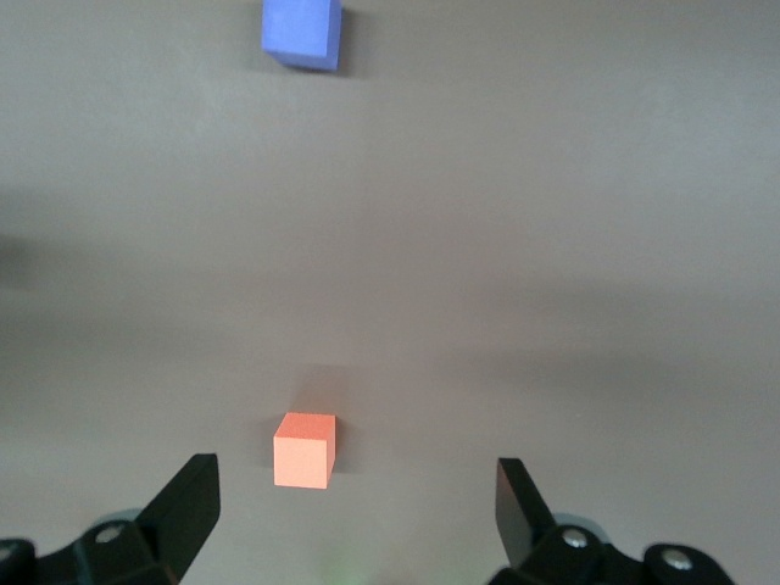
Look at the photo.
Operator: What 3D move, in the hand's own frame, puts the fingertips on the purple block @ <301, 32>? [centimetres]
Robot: 6.8 centimeters left, 26.2 centimeters up and 28.5 centimeters forward.
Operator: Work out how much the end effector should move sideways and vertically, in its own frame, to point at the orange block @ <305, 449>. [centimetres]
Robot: 8.4 centimeters left and 15.5 centimeters down.
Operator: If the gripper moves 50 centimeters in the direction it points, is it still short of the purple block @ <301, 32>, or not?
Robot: No.
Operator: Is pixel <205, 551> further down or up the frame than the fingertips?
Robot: Down.
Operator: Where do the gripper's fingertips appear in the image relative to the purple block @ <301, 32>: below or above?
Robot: Below.
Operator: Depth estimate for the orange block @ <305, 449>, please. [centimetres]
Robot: 52.7 centimeters.
